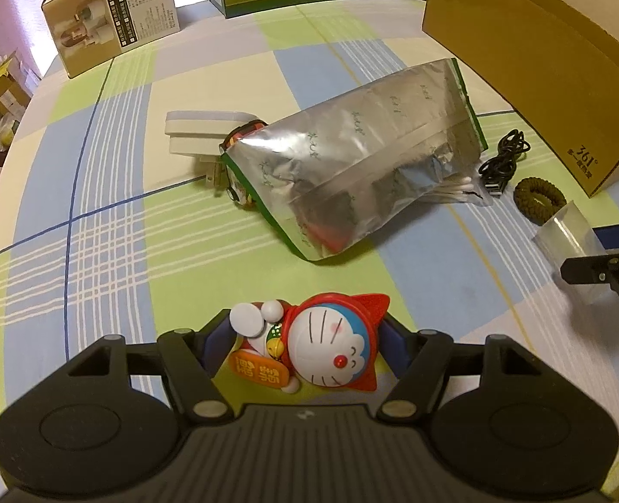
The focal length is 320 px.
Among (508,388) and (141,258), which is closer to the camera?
(508,388)

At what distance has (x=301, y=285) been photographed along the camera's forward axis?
193mm

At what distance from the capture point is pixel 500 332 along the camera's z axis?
176 mm

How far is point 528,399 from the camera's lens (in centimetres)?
5.5

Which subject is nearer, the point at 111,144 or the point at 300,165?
the point at 300,165

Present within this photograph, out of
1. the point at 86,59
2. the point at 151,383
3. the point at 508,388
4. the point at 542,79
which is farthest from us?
the point at 86,59

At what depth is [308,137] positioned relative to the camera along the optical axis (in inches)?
6.54

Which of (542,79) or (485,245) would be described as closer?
(485,245)

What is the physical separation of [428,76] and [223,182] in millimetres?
169

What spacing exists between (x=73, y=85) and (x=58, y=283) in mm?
310

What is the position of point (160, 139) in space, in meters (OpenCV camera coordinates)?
(-0.133, -0.099, 0.254)

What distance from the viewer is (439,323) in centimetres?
18.1

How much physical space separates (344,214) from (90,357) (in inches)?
5.50

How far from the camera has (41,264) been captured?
0.633ft

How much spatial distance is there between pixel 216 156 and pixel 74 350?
16.1 cm

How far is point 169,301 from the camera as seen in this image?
0.609 ft

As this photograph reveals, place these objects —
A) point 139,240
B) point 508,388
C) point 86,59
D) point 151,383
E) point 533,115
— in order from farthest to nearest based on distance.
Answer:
point 86,59, point 533,115, point 139,240, point 151,383, point 508,388

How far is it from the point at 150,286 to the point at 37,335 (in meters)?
0.105

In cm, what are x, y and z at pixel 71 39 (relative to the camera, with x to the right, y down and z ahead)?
(-32.0, -28.0, 27.1)

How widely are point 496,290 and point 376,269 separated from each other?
3.39 inches

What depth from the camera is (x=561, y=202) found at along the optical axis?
8.27 inches

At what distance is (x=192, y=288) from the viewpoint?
191 mm

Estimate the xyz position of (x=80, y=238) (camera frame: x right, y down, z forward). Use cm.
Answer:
(-17.8, -0.9, 20.5)
